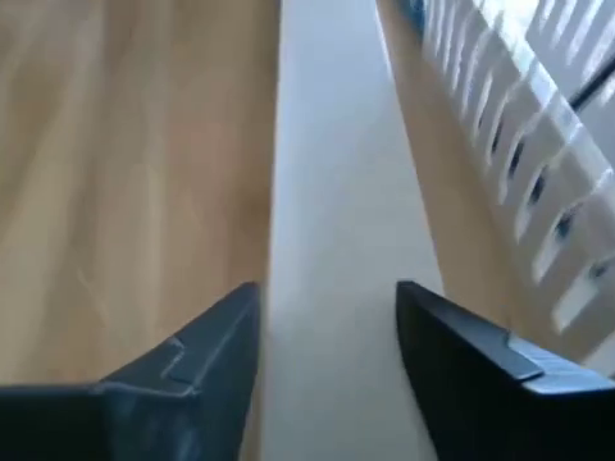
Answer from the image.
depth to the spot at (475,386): 70 millimeters
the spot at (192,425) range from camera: 52 millimeters
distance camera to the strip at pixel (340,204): 121 millimeters
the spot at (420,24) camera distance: 218 millimeters
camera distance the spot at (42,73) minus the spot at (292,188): 101 millimeters
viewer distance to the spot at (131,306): 131 millimeters
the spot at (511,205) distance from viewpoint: 140 millimeters
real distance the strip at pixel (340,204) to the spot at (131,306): 74 millimeters
